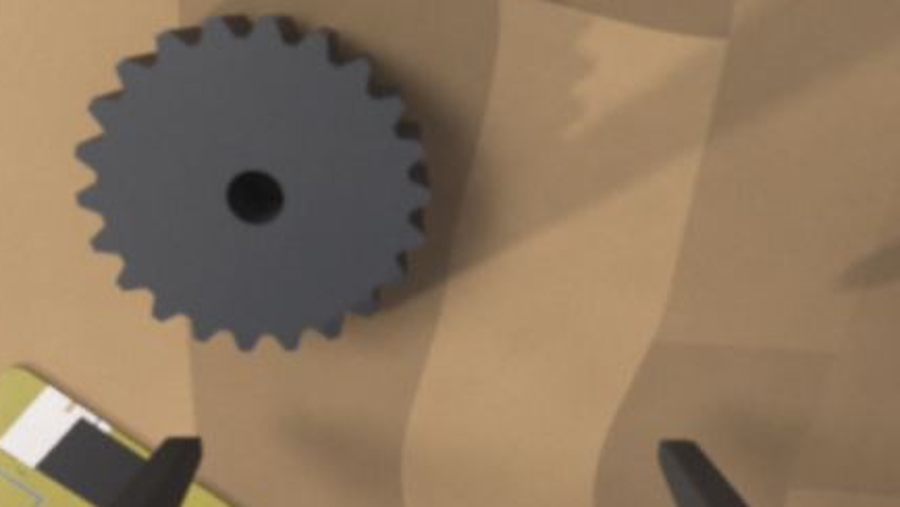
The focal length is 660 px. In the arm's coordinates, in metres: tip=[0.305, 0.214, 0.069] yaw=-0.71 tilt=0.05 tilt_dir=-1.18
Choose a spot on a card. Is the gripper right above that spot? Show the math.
Card: pixel (42, 497)
Going straight down, the gripper lands at: (426, 385)
Offset right in the picture ≈ -0.075 m
Offset up in the picture ≈ -0.023 m
Picture right, in the arm's axes = (cos(yaw), sin(yaw)) = (cos(-0.71), sin(-0.71)) = (0.758, -0.652)
Picture up, in the arm's axes = (-sin(yaw), cos(yaw)) = (0.652, 0.758)
Move = offset right × picture right + offset up × picture up = -0.075 × (0.758, -0.652) + (-0.023) × (0.652, 0.758) = (-0.072, 0.031) m
Target = tip + move = (0.305, 0.214) + (-0.072, 0.031) = (0.233, 0.245) m
Length of the move = √((-0.072)² + 0.031²) = 0.078 m
Lined up (within 0.02 m)? 0.078 ≥ 0.02, so no
